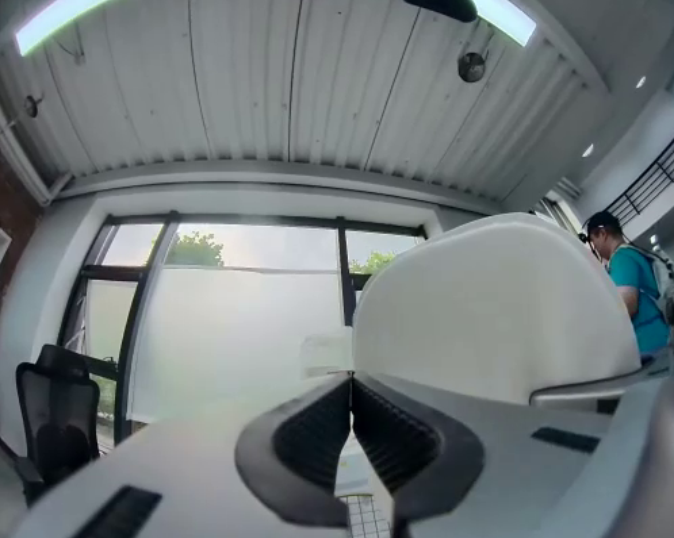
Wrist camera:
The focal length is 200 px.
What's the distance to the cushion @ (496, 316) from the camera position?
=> I'd estimate 0.14 m.
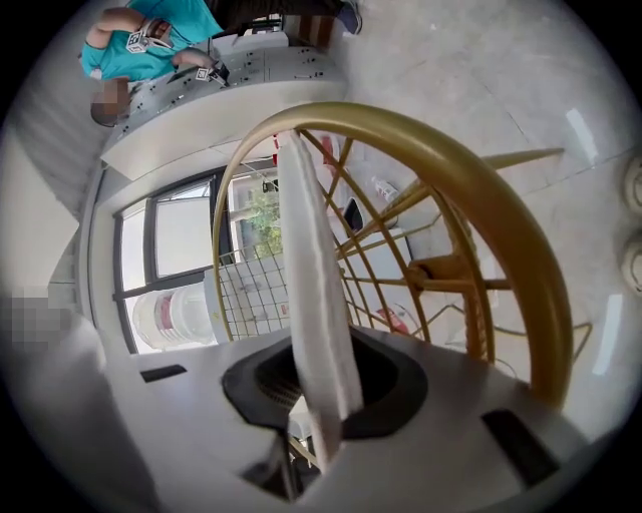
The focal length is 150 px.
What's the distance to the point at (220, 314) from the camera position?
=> I'd estimate 0.44 m.
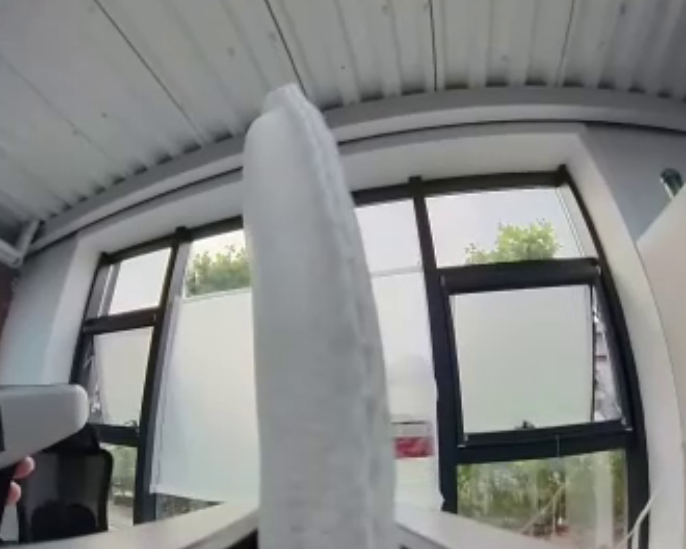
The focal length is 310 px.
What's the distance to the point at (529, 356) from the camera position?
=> I'd estimate 1.42 m.
